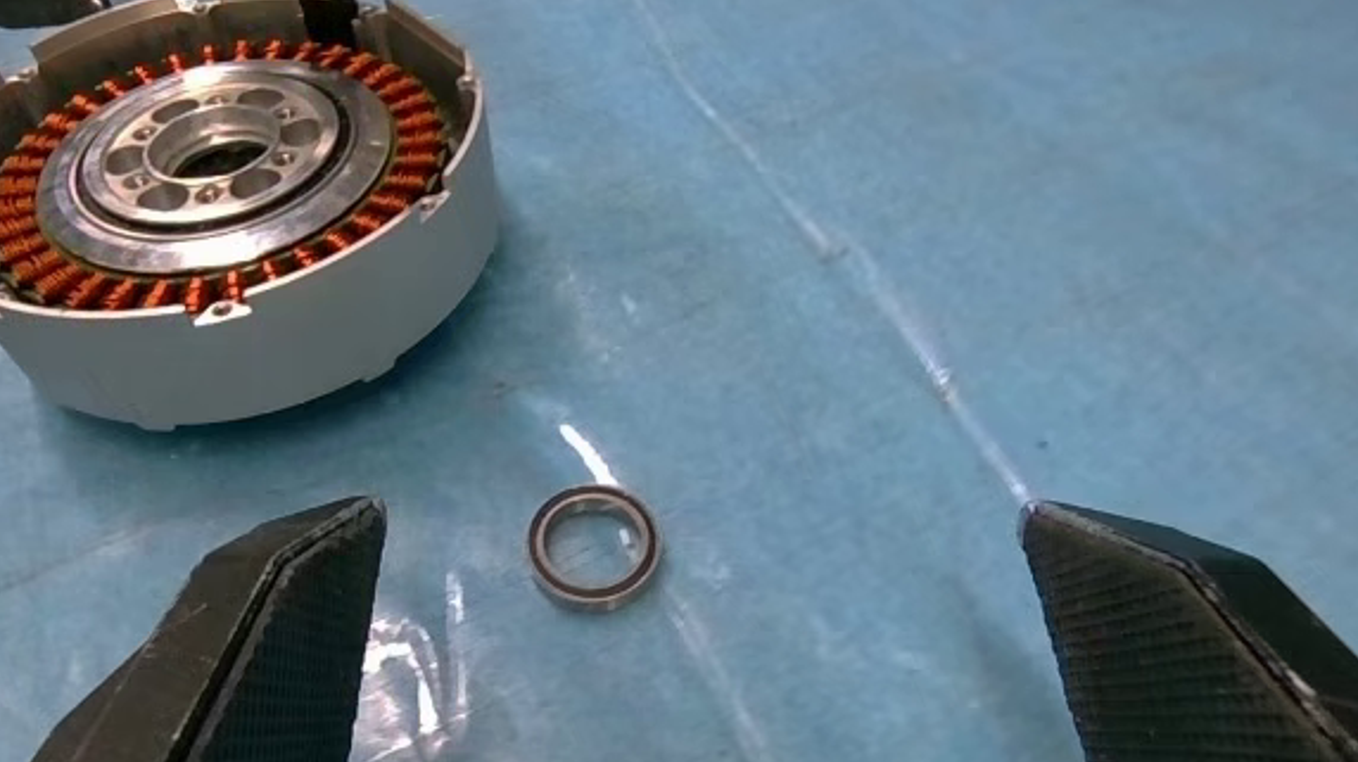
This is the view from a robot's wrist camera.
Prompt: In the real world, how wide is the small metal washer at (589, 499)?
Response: 2.0 cm

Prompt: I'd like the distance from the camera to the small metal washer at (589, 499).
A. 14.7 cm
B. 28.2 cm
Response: A. 14.7 cm

